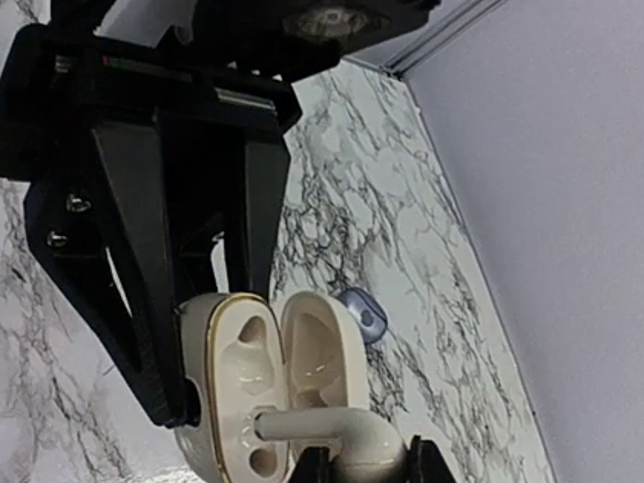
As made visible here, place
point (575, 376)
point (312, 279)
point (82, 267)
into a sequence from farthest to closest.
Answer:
1. point (575, 376)
2. point (312, 279)
3. point (82, 267)

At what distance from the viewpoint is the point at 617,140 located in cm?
66.5

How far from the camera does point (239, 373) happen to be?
125 mm

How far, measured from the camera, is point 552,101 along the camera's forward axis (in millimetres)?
733

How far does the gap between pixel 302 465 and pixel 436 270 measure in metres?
0.642

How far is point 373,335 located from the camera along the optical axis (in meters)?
0.537

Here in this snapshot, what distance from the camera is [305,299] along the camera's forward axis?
134mm

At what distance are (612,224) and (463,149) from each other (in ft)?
0.921

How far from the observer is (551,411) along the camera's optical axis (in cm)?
73.1

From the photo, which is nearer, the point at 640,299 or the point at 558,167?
the point at 640,299

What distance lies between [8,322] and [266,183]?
0.271 meters

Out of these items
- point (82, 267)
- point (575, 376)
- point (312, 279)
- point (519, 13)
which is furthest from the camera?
point (519, 13)

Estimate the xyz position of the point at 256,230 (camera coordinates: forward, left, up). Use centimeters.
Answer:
(15.2, 1.9, 0.3)

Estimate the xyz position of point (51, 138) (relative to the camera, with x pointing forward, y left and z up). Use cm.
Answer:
(13.5, 7.7, 2.8)

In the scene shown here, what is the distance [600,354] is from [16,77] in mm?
769

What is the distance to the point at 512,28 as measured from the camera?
776 millimetres

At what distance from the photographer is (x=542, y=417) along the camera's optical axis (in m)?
0.741

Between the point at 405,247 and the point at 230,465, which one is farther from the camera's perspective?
the point at 405,247

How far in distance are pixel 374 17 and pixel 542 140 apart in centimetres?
72.7

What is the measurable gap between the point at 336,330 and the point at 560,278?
0.696m

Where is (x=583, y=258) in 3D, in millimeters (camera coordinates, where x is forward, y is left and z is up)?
(704, -378, -30)

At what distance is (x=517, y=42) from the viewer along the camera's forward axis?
77.3 cm

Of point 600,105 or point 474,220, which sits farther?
point 474,220
